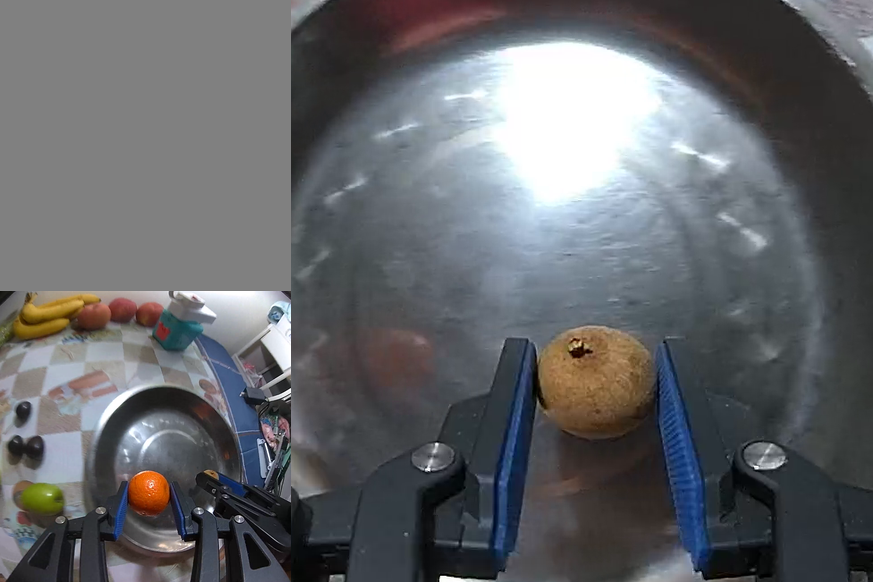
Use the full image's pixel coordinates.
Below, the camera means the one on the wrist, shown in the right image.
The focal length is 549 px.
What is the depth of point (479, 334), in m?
0.16
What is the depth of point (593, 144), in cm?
16.6
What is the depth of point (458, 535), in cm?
6.6
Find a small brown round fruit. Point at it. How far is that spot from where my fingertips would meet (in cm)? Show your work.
Where the fingertips would meet: pixel (593, 365), depth ≈ 12.9 cm
Small brown round fruit: pixel (595, 380), depth ≈ 11.0 cm
Ahead = object depth − fingertip depth = 11.0 − 12.9 = -1.9 cm
Right of the fingertips ≈ 0.0 cm
Down from the fingertips ≈ -0.2 cm
Total distance = √(ahead² + right² + down²) = √((-1.9)² + 0.0² + (-0.2)²) = 1.9 cm
